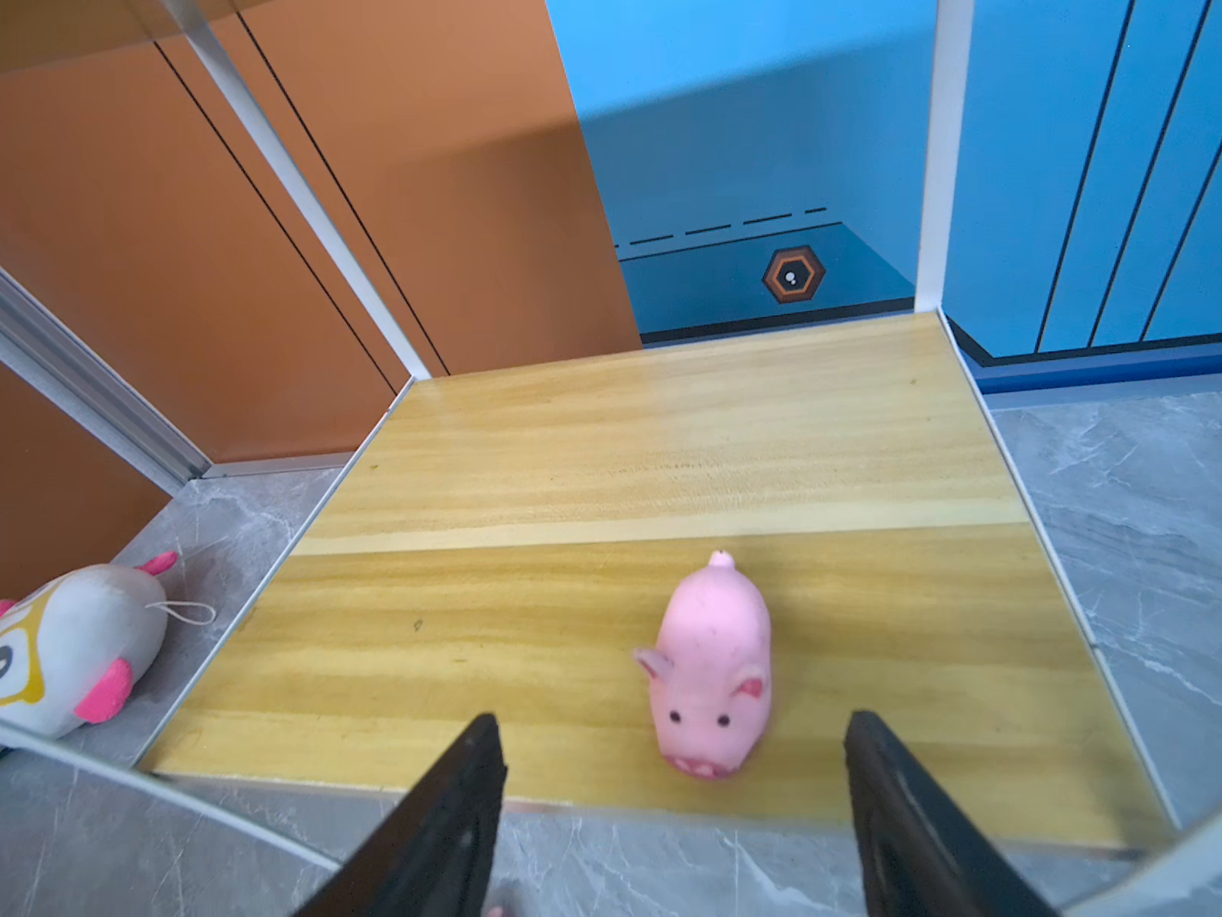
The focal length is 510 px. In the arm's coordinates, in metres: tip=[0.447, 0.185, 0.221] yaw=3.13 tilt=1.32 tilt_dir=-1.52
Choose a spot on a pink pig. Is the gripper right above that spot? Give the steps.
Pink pig: pixel (709, 663)
Where the gripper would land: (719, 815)
Offset right in the picture: about 0.003 m
Offset up in the picture: about 0.022 m
Picture right, in the arm's axes = (cos(yaw), sin(yaw)) = (cos(3.13), sin(3.13)) = (-1.000, 0.012)
Picture up, in the arm's axes = (-sin(yaw), cos(yaw)) = (-0.012, -1.000)
Move = offset right * picture right + offset up * picture up = 0.003 * (-1.000, 0.012) + 0.022 * (-0.012, -1.000) = (-0.003, -0.022) m
New position = tip + move = (0.447, 0.185) + (-0.003, -0.022) = (0.444, 0.163) m
Distance to move = sqrt((-0.003)^2 + (-0.022)^2) = 0.022 m
Lined up (within 0.02 m)? 0.022 >= 0.02, so no
